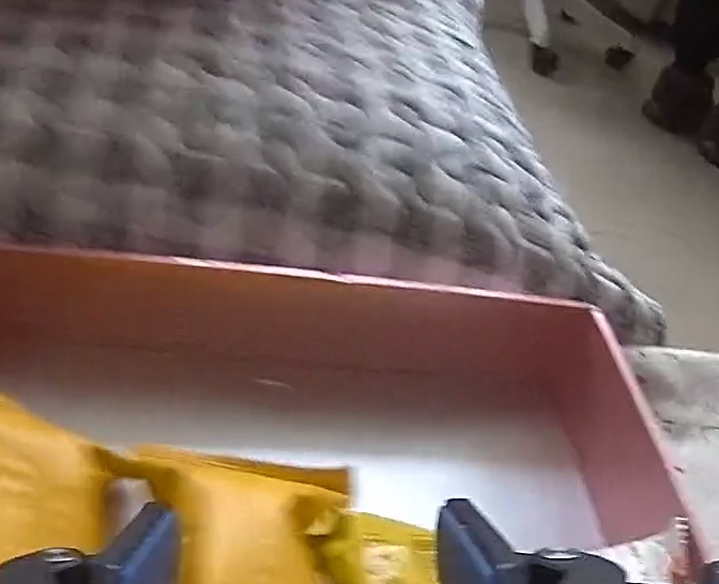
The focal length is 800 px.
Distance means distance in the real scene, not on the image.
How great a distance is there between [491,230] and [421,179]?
0.038 meters

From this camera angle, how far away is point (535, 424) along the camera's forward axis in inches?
12.76

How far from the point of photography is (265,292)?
29.5cm

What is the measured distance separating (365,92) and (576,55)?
1.586 meters

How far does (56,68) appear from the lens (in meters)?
0.318

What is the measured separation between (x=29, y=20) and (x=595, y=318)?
0.952 feet

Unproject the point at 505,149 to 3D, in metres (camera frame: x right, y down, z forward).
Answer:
(0.072, -0.070, 0.383)

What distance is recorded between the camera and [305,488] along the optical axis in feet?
0.746

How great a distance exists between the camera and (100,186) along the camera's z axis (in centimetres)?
30.0

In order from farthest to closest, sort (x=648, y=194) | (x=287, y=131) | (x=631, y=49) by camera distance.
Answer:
1. (x=631, y=49)
2. (x=648, y=194)
3. (x=287, y=131)

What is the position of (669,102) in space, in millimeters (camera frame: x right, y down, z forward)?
(651, -401, 1557)

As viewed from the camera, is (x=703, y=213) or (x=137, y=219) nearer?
(x=137, y=219)

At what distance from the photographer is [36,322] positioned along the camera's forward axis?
0.927ft

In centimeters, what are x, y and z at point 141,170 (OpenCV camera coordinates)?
(-8.6, -4.9, 30.5)

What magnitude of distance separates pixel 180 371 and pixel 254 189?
0.256 feet

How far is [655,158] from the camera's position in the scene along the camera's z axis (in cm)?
146.3

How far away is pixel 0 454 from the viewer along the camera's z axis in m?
0.201

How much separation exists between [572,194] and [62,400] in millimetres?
1097

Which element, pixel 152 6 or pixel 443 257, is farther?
pixel 152 6

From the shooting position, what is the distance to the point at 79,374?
284 mm

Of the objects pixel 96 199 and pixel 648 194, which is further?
pixel 648 194

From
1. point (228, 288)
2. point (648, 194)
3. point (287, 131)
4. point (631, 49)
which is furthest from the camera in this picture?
point (631, 49)

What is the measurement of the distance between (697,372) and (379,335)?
0.178 metres
